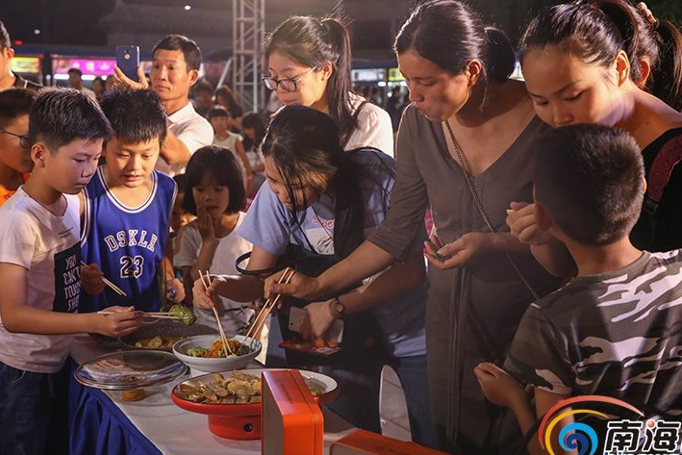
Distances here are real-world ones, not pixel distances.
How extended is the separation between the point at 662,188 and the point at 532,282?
419 mm

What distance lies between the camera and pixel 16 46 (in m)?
10.4

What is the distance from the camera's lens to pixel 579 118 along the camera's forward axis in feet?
3.89

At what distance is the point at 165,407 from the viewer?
1.64 metres

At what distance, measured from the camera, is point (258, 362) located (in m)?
1.98

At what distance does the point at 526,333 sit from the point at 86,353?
1338 millimetres

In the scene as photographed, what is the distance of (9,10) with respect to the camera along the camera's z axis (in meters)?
20.2

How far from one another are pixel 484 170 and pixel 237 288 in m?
0.83

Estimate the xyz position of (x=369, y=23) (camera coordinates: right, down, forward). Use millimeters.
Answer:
(870, -6159, 22000)

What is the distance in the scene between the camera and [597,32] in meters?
1.17

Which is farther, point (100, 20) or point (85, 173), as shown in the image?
point (100, 20)

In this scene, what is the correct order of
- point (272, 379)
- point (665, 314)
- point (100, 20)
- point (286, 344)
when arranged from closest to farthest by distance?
point (665, 314), point (272, 379), point (286, 344), point (100, 20)

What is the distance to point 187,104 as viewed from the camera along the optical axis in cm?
295

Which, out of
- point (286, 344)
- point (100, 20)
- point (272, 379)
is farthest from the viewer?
point (100, 20)

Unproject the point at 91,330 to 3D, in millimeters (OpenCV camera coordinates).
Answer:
(-592, 245, 1731)

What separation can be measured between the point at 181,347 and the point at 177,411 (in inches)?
8.7

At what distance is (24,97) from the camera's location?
2.13 metres

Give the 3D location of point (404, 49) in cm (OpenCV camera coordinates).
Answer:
(13, -37, 152)

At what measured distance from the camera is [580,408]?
3.66ft

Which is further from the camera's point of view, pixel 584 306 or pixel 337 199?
pixel 337 199

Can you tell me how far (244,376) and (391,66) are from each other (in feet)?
38.5

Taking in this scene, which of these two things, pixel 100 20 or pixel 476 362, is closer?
pixel 476 362

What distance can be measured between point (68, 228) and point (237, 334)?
1.92 feet
